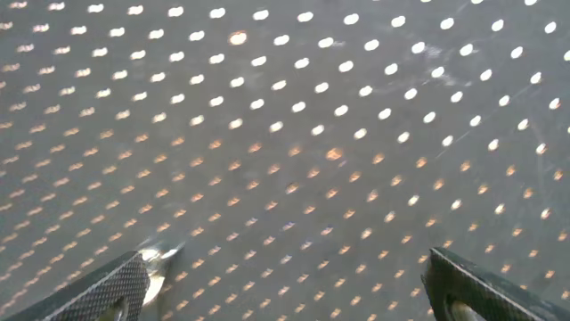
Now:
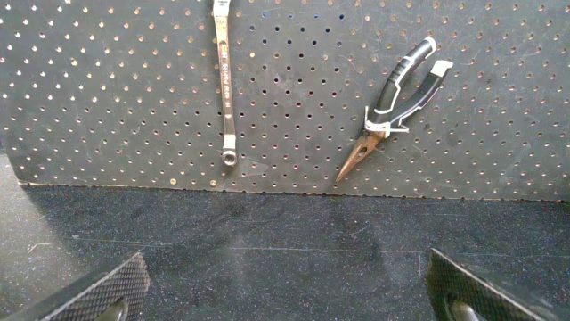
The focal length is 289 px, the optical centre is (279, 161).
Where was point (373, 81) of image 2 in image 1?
out of view
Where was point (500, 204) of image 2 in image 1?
out of view
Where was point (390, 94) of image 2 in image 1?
out of view
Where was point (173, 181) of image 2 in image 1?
out of view
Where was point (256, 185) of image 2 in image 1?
out of view
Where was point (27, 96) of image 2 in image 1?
out of view
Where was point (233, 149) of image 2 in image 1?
out of view
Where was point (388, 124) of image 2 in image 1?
out of view
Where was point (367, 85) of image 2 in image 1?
out of view
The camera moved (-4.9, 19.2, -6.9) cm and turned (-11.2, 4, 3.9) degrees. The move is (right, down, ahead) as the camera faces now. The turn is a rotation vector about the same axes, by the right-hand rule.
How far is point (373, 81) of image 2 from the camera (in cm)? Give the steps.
Same point in image 1: out of view, so can't triangulate
Depth by eye ≈ 31.7 cm
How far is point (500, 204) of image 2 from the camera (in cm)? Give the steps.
Same point in image 1: out of view, so can't triangulate
Depth by eye ≈ 37.8 cm
